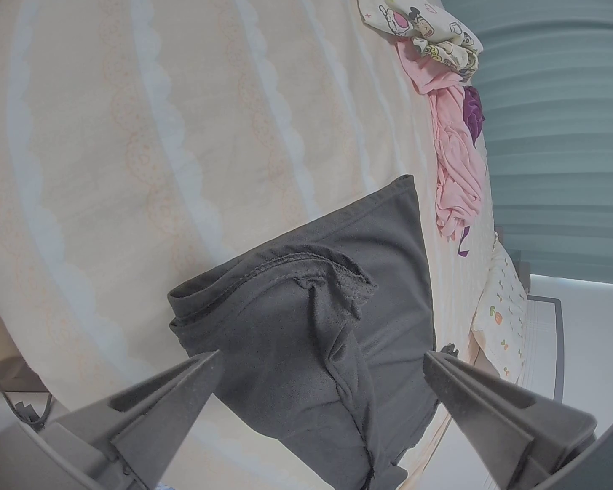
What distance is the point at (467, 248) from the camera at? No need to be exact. 50 cm
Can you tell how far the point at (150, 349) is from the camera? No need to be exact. 10 cm
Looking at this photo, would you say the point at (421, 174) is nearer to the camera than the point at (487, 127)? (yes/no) yes
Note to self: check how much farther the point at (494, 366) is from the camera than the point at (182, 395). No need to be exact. 52 cm
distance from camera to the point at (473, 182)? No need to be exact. 31 cm
